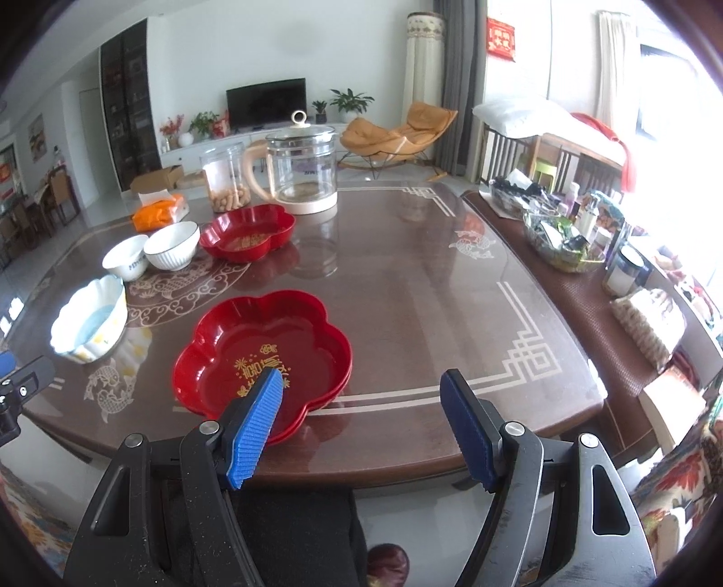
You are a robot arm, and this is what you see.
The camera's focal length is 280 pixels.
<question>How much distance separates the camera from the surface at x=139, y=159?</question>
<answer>roughly 226.9 centimetres</answer>
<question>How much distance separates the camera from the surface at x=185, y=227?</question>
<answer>roughly 44.4 centimetres</answer>
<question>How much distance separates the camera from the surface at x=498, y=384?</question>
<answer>roughly 27.3 centimetres</answer>
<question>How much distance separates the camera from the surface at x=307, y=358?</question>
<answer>roughly 28.1 centimetres</answer>
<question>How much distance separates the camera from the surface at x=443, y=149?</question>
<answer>roughly 230.1 centimetres</answer>
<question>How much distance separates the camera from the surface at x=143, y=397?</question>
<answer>roughly 24.6 centimetres</answer>
